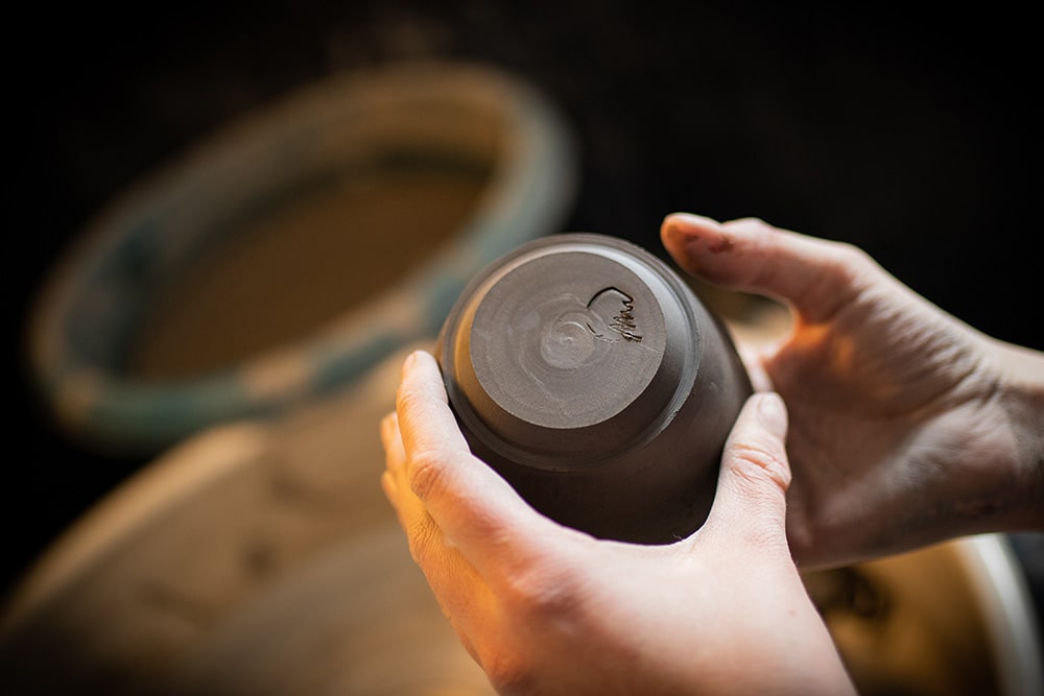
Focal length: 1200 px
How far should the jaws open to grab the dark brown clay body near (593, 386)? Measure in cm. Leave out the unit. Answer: 8.0
